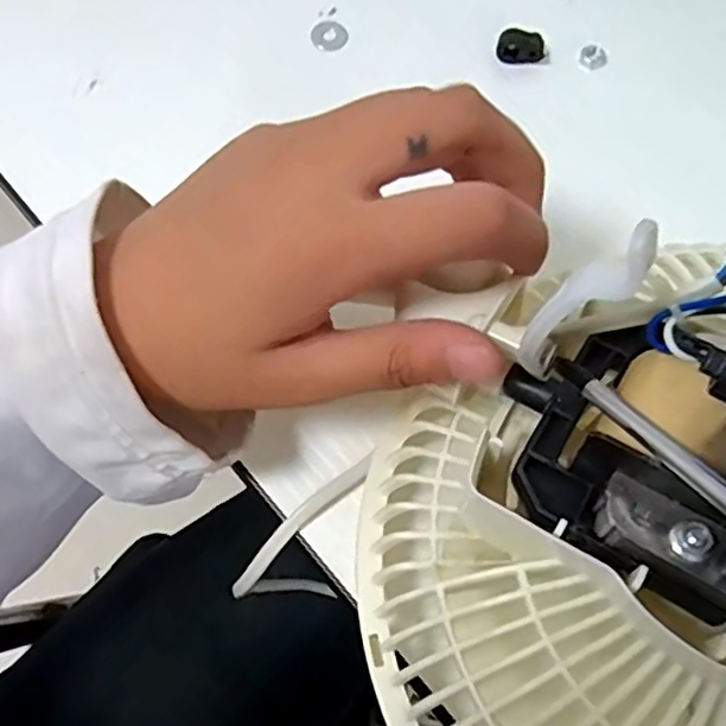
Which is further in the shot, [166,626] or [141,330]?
[166,626]

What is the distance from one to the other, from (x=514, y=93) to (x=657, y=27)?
76mm

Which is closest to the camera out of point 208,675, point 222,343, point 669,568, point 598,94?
point 669,568

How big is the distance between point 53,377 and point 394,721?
13.1 cm

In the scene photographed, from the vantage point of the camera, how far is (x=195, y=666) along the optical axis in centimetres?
40.2

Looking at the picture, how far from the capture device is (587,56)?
12.20 inches

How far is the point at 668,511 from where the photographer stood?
6.39 inches

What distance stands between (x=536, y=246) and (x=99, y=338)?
0.12 meters

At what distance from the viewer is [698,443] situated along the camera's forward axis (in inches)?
6.27

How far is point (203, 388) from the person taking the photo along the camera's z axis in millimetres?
191

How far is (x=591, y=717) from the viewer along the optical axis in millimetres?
159

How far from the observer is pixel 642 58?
31.6 cm

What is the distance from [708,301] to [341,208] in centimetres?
8.7

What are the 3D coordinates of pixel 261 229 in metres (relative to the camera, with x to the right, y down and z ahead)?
(-0.025, -0.033, 0.175)

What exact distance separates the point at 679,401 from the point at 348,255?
84 millimetres

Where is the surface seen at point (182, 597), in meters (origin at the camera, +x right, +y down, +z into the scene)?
(-0.108, 0.139, 0.424)

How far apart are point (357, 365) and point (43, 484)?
12.6 centimetres

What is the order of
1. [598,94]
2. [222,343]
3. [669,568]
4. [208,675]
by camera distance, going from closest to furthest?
[669,568] < [222,343] < [598,94] < [208,675]

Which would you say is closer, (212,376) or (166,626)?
(212,376)

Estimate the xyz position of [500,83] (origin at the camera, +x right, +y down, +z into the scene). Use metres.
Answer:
(0.059, -0.121, 0.309)

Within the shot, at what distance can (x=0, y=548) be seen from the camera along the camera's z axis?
0.818 ft

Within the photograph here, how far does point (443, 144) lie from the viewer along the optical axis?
178 mm

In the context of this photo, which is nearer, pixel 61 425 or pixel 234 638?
pixel 61 425
